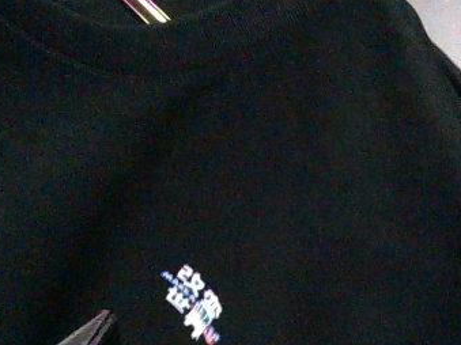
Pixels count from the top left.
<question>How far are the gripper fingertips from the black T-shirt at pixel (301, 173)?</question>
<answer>11.8 cm.</answer>
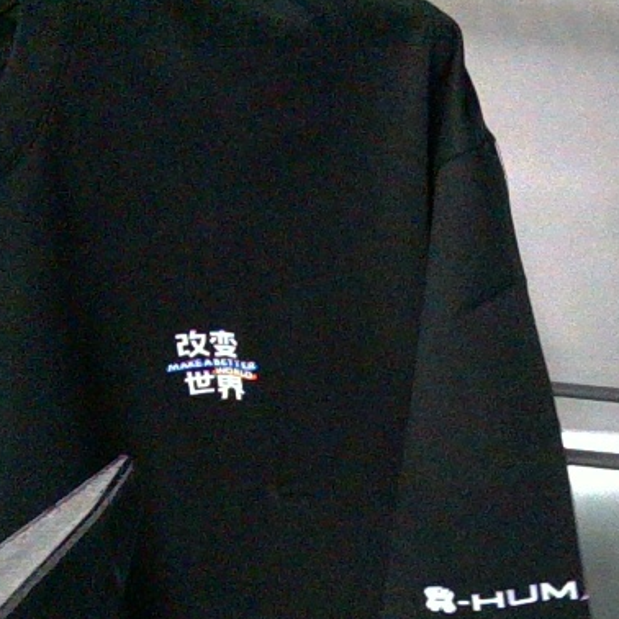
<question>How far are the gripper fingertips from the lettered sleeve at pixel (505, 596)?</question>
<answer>18.9 cm.</answer>
